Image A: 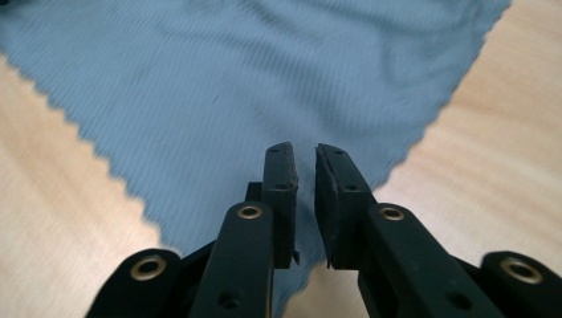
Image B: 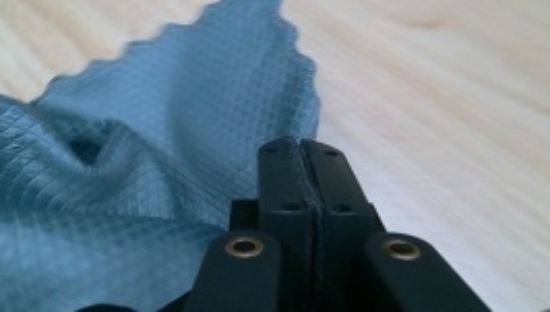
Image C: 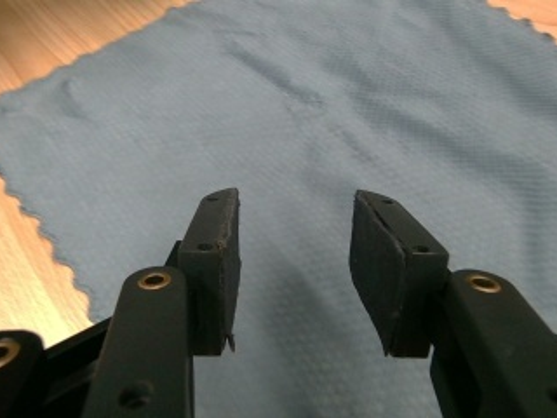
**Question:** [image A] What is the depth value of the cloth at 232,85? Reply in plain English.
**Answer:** Estimated at 14.6 centimeters.

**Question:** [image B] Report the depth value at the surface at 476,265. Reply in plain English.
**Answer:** About 14.7 centimeters from the camera.

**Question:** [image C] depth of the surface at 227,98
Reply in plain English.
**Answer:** It's 17.5 centimeters away.

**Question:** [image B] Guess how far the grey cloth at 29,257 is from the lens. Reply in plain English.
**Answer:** Estimated at 10.3 centimeters.

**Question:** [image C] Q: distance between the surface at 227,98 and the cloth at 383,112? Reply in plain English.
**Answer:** Around 7.1 centimeters, point to point.

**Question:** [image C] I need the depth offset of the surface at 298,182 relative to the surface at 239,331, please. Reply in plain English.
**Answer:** Something like 2.9 centimeters.

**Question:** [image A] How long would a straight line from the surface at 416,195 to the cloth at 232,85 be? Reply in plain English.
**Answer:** I'd say 10.0 centimeters.

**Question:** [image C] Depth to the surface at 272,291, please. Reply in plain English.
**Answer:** About 12.9 centimeters from the camera.

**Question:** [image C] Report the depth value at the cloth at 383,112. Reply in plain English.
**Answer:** 17.0 centimeters or so.

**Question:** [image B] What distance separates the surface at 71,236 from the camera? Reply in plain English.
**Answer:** Roughly 10.6 centimeters from the viewpoint.

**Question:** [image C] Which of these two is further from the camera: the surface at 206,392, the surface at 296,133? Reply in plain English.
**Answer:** The more distant is the surface at 296,133.

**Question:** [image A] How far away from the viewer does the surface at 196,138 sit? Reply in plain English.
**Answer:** Close to 13.2 centimeters.

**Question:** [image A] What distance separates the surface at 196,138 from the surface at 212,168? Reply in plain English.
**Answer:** Estimated: 1.8 centimeters.

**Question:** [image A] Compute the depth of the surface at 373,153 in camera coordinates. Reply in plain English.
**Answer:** Roughly 12.9 centimeters from the viewpoint.

